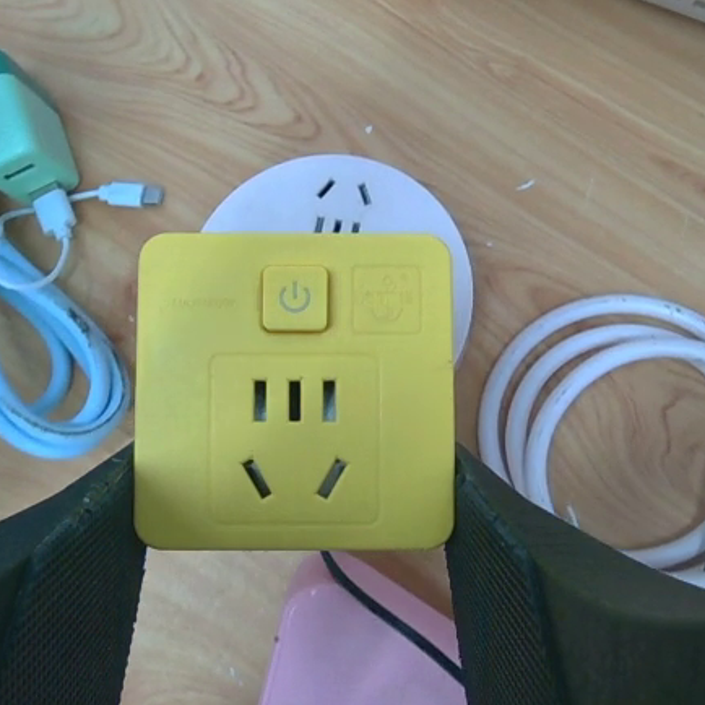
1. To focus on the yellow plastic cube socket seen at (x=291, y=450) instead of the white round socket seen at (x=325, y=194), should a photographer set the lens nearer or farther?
Nearer
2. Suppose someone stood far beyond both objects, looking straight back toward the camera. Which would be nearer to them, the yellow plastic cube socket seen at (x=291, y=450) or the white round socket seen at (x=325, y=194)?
The white round socket
